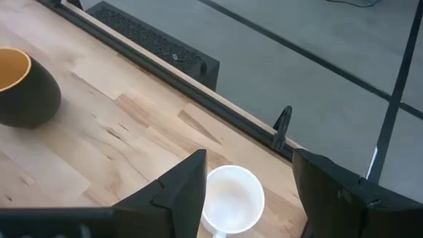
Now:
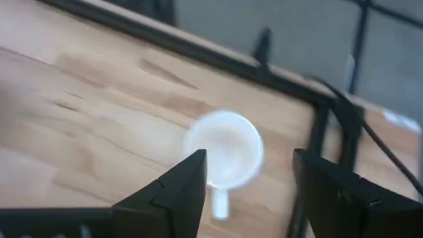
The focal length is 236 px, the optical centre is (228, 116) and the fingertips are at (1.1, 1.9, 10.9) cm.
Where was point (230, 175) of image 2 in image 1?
[232, 226]
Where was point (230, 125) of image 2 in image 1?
[241, 180]
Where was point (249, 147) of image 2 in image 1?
[253, 203]
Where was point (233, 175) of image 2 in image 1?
[235, 226]
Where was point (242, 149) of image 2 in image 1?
[246, 204]
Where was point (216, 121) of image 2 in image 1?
[230, 173]
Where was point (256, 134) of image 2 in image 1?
[261, 192]
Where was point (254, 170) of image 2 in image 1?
[253, 224]
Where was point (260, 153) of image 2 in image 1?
[261, 210]
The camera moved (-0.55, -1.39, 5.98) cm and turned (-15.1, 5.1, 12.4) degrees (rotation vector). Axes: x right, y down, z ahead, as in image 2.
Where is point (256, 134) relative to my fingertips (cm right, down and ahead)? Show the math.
Same point in image 1: (261, 192)
Lens distortion: small
Without the rotation = (261, 192) rotated by (15.1, -5.1, -12.4) degrees = (247, 121)
Shift in y = 121 - 134 = -13 px
Pixels from centre = 121 - 116 = 5 px
Depth = (focal length × move down - pixels from centre × move ahead) / shift = (236 × (-1.39) - 5 × 5.98) / (-13) = (-328.04 - 29.9) / (-13) = -357.94 / (-13) = 27.5 cm
Right of the camera = (x - centre x) × depth / focal length = (256 - 228) × 27.5 / 236 = 3.3 cm
Down from the camera = (y - centre y) × depth / focal length = (134 - 116) × 27.5 / 236 = 2.1 cm
Offset = (right, down, depth) - fingertips = (3.3, 2.1, 27.5) - (1.1, 1.9, 10.9) = (2.2, 0.2, 16.6) cm
Is that point where the fingertips would close? no
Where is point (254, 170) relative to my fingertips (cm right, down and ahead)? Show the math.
Same point in image 1: (253, 224)
Lens distortion: small
Without the rotation = (253, 224) rotated by (15.1, -5.1, -12.4) degrees = (245, 150)
Shift in y = 150 - 170 = -20 px
Pixels from centre = 150 - 116 = 34 px
Depth = (focal length × move down - pixels from centre × move ahead) / shift = (236 × (-1.39) - 34 × 5.98) / (-20) = (-328.04 - 203.32) / (-20) = -531.36 / (-20) = 26.6 cm
Right of the camera = (x - centre x) × depth / focal length = (254 - 228) × 26.6 / 236 = 2.9 cm
Down from the camera = (y - centre y) × depth / focal length = (170 - 116) × 26.6 / 236 = 6.1 cm
Offset = (right, down, depth) - fingertips = (2.9, 6.1, 26.6) - (1.1, 1.9, 10.9) = (1.8, 4.2, 15.7) cm
Is that point where the fingertips would close? no
